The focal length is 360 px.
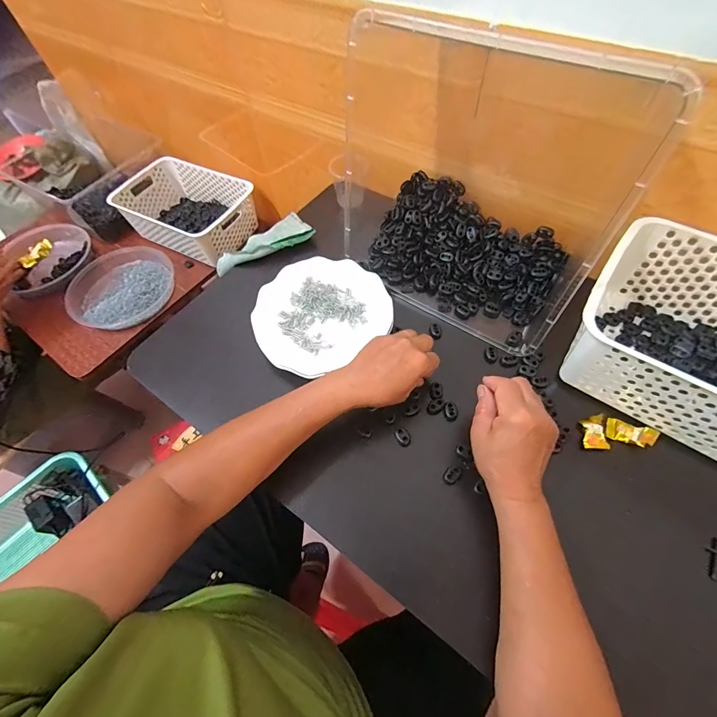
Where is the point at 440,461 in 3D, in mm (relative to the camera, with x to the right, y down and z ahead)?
(95, 118, 408)

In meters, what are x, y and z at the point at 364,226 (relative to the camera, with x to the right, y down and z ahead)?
(0.012, -0.248, 0.675)

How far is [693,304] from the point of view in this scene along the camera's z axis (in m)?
0.450

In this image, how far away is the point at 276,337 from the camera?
478 mm

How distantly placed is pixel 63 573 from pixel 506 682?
0.331 metres

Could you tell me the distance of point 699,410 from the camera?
13.20 inches

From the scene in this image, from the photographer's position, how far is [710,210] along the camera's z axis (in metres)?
0.390

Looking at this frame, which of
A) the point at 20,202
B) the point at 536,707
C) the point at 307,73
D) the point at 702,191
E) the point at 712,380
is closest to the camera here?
the point at 536,707

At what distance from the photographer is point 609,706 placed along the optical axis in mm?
247

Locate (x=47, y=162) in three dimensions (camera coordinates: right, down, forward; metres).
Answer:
(-1.054, -0.665, 1.211)

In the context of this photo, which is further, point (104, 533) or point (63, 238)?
point (63, 238)

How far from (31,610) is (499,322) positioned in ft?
1.667

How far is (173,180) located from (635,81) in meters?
1.053

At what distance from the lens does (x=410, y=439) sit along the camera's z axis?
0.412 metres

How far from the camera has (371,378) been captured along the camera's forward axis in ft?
1.217

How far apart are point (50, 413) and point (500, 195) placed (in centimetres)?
118.3

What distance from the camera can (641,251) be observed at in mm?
449

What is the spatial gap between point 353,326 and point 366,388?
14.7 centimetres

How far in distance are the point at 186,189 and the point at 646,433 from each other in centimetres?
117.3

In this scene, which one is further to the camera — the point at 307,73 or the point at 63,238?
the point at 63,238

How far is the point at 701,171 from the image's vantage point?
0.371 m

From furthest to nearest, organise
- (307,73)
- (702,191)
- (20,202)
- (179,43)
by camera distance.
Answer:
(20,202), (179,43), (307,73), (702,191)

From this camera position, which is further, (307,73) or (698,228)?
(307,73)
